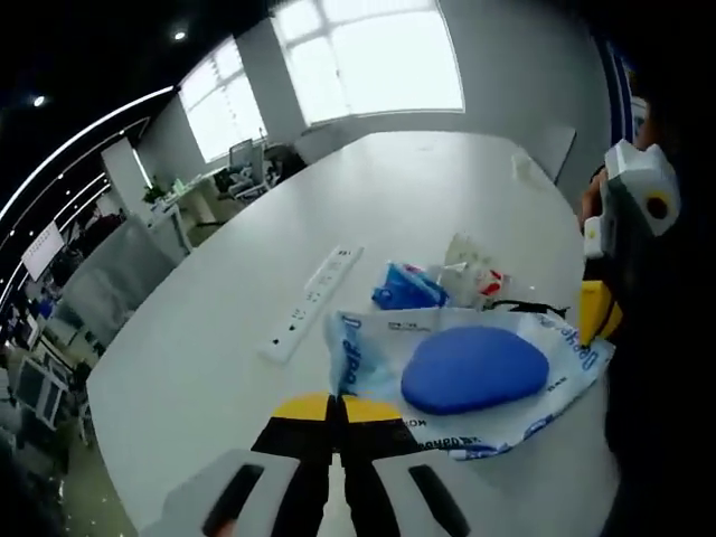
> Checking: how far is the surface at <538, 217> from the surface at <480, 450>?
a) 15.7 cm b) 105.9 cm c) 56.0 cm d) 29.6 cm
c
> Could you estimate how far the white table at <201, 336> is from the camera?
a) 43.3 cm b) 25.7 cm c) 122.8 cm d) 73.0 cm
a
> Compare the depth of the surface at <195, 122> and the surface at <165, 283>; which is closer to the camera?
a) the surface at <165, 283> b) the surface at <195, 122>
a
